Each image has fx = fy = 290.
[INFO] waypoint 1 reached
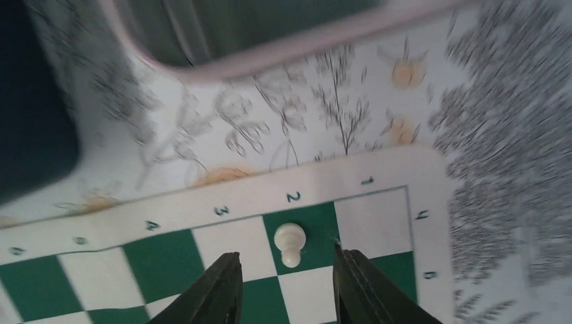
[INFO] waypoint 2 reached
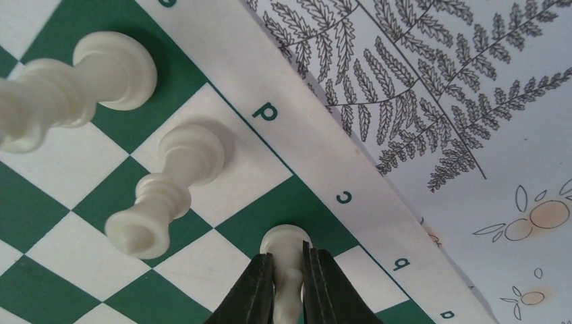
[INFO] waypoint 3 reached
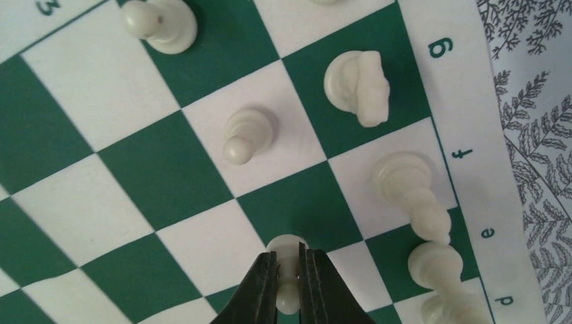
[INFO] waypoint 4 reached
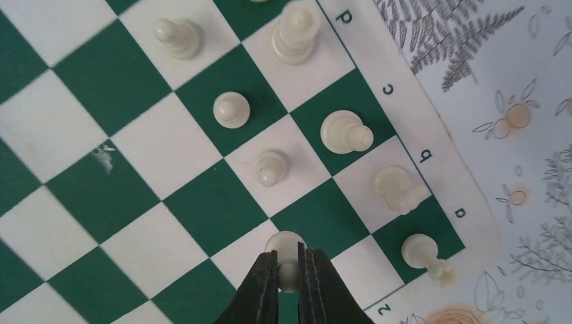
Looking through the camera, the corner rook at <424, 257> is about 139 millimetres away.
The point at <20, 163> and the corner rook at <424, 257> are 194 millimetres apart.
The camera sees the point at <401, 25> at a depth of 130 millimetres.
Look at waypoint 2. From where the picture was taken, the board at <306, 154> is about 87 millimetres away.
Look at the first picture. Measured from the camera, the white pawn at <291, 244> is 142 millimetres away.
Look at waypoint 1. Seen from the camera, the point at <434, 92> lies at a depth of 134 millimetres.
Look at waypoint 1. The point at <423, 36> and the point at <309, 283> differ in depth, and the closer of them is the point at <423, 36>.
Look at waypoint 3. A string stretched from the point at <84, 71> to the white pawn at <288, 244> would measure 87 millimetres.
